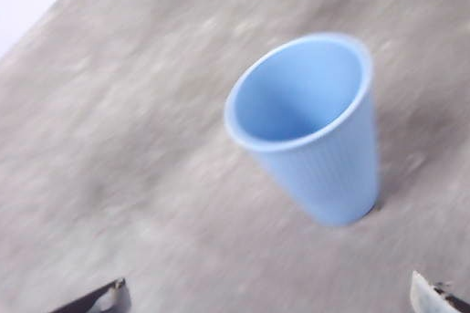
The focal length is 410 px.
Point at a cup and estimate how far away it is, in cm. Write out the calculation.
Location: (298, 110)
Edges: (295, 40), (305, 210)
Size in pixels = √((305 - 295)² + (210 - 40)²) = 170 px
Actual size ≈ 10.8 cm
Distance = focal length · actual size / size in pixels = 410 · 10.8 / 170 = 26.0 cm
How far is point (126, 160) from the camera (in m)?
0.434
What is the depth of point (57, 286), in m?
0.375
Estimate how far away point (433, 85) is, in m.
0.331
